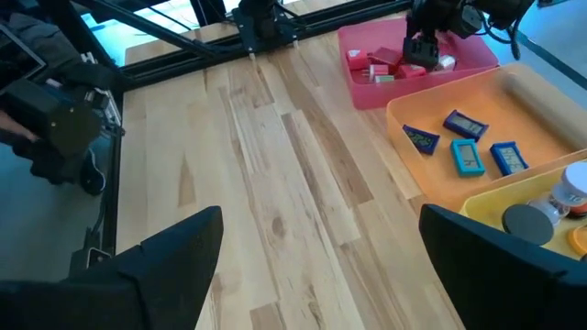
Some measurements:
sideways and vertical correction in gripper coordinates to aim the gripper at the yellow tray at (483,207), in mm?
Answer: 236 mm to the right and 135 mm down.
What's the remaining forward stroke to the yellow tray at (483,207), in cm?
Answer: Around 25.2 cm.
